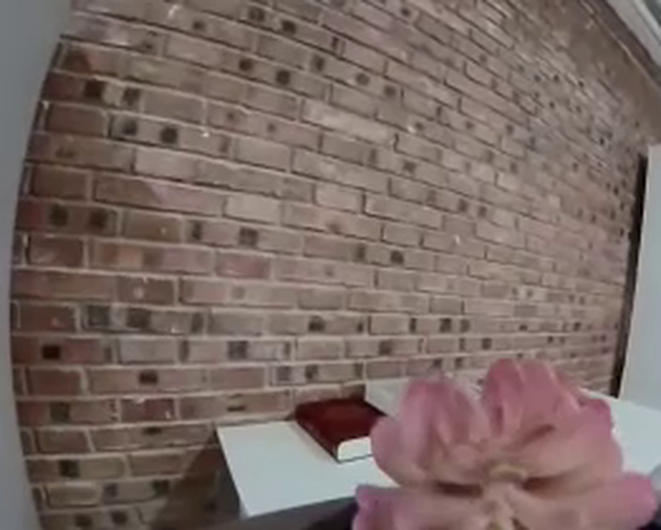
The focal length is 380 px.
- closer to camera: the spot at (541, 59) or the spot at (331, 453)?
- The nearer one is the spot at (331, 453).
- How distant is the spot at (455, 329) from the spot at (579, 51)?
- 1.262 meters or so.
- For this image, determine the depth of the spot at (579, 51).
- 1.241 meters.
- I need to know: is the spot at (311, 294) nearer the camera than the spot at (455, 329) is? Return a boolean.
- True
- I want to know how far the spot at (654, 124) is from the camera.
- About 1.543 meters from the camera.
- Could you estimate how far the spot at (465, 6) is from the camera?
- I'd say 1.019 meters.
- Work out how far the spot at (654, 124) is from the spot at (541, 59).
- Straight line: 1.083 meters.
